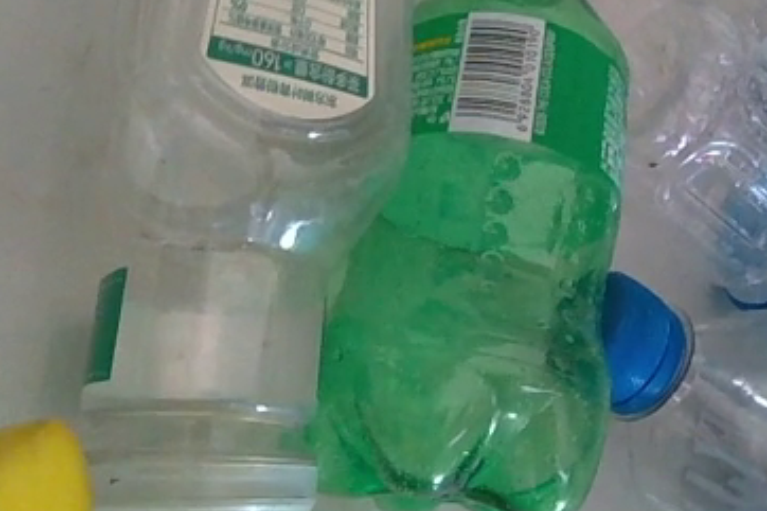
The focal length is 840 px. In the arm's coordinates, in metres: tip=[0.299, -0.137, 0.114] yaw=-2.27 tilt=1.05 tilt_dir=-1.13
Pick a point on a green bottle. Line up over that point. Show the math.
Green bottle: at (496, 261)
Going straight down, the gripper lands at: (297, 491)
Gap right in the picture: about 0.032 m
Gap up in the picture: about 0.041 m
Picture right, in the arm's axes = (cos(yaw), sin(yaw)) = (cos(-2.27), sin(-2.27)) = (-0.644, -0.765)
Picture up, in the arm's axes = (-sin(yaw), cos(yaw)) = (0.765, -0.644)
Move = gap right * picture right + gap up * picture up = 0.032 * (-0.644, -0.765) + 0.041 * (0.765, -0.644) = (0.011, -0.051) m
New position = tip + move = (0.299, -0.137) + (0.011, -0.051) = (0.310, -0.188) m
Length of the move = sqrt(0.011^2 + (-0.051)^2) = 0.052 m
Lined up before the move (within 0.02 m)? 0.052 >= 0.02, so no
